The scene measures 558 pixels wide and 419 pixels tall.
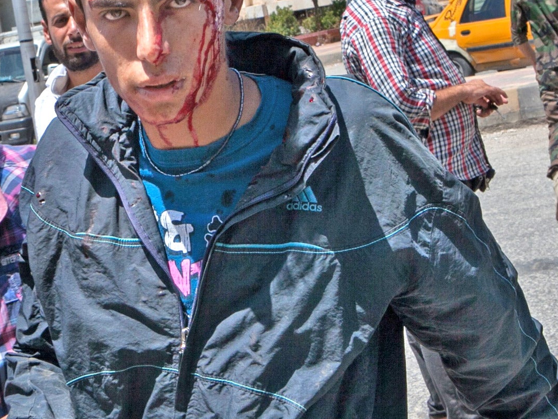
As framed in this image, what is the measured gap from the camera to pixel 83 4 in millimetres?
1746

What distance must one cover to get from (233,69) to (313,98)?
9.7 inches

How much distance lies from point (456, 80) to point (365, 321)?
10.2 feet

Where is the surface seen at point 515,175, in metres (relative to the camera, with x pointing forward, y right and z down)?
(9.86, 2.08, -0.30)

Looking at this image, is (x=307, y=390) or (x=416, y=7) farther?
(x=416, y=7)

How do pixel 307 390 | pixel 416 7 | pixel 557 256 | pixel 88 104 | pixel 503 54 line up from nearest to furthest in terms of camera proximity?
pixel 307 390, pixel 88 104, pixel 416 7, pixel 557 256, pixel 503 54

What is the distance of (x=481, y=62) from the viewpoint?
703 inches

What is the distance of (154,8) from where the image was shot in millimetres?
1689

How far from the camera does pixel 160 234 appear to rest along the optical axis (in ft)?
5.58

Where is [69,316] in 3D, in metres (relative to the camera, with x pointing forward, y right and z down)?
(1.70, -0.33, 0.17)

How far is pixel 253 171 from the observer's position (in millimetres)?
1699

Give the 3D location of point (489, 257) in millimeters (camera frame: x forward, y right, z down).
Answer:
(1707, 320, 73)

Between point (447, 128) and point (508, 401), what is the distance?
287cm

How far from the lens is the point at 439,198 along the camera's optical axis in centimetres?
164

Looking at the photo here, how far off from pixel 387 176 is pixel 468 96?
115 inches

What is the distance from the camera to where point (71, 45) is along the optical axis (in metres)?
4.46

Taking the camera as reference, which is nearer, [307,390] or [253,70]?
[307,390]

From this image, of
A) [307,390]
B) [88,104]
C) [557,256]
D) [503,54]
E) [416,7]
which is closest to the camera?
[307,390]

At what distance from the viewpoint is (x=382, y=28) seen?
4429 mm

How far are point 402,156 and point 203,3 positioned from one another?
40 cm

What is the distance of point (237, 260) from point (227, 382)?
0.58 ft

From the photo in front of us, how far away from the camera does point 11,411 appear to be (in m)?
1.71

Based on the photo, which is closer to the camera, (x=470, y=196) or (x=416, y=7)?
(x=470, y=196)
